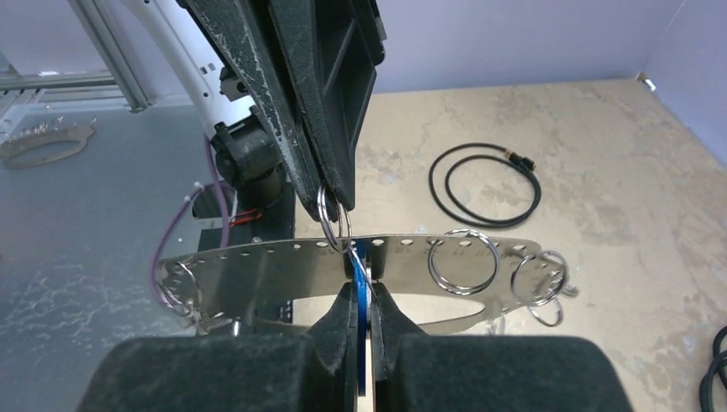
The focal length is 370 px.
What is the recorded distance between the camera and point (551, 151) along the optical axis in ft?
2.087

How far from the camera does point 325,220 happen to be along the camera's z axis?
4.82 inches

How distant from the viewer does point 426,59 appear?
2.373 ft

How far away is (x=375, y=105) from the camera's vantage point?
2.369 feet

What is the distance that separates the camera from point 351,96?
0.151 metres

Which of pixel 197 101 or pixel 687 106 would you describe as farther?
pixel 687 106

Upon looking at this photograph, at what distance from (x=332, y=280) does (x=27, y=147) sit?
2.519 ft

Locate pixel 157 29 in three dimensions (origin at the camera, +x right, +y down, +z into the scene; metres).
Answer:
(-0.234, -0.199, 0.404)

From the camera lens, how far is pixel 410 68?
0.734 meters

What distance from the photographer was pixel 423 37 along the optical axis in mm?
687

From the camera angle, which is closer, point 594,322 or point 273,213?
point 594,322

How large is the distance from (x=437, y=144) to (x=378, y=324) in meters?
0.586

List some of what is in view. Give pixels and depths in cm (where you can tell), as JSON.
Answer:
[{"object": "blue-headed key", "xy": [359, 270], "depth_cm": 13.3}, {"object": "small split ring", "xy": [332, 215]}]

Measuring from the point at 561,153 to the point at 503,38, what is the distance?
255mm

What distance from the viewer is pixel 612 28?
72.1cm

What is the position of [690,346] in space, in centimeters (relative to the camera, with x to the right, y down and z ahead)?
(37.3, 15.8, 42.9)

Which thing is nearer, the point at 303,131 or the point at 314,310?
the point at 303,131
